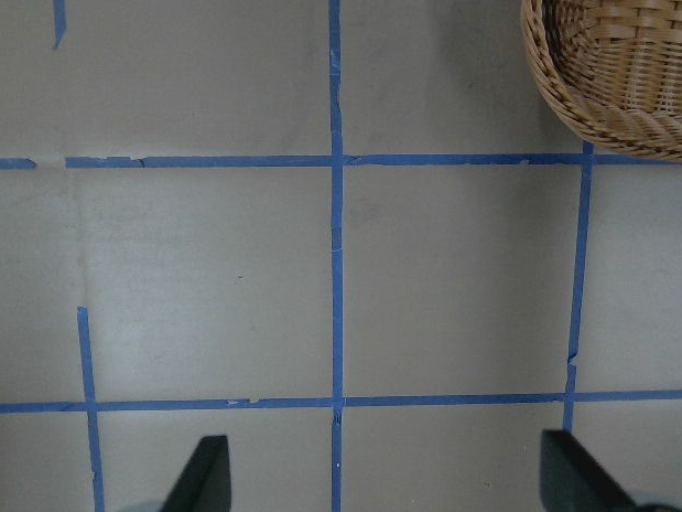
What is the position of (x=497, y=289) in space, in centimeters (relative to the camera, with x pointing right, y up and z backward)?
(15.3, -3.3, -50.1)

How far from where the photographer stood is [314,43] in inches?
18.09

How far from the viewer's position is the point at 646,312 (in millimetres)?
509

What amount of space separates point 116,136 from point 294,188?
168mm

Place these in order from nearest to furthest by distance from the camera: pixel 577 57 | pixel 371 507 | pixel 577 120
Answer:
1. pixel 577 120
2. pixel 577 57
3. pixel 371 507

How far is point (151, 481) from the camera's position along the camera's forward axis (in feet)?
1.726

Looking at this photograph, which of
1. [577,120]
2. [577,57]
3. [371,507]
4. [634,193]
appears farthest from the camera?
[371,507]

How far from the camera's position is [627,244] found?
0.497 m

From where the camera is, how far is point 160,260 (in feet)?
1.602

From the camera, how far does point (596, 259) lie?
49.9cm

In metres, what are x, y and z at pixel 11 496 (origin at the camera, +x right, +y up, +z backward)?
(-0.341, -0.248, -0.525)

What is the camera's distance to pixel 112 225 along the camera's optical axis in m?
0.482

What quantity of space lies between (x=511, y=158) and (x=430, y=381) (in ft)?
0.758

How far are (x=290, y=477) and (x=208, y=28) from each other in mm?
441

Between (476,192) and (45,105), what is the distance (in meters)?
0.402

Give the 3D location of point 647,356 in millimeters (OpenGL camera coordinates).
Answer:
(311, -103, -517)

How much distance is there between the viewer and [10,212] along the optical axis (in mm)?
478

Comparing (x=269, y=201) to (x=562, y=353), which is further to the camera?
(x=562, y=353)

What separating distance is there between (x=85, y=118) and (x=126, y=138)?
4.0 centimetres

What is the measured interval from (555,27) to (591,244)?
7.99 inches

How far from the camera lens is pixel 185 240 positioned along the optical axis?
0.485m

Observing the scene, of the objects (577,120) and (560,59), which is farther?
(560,59)
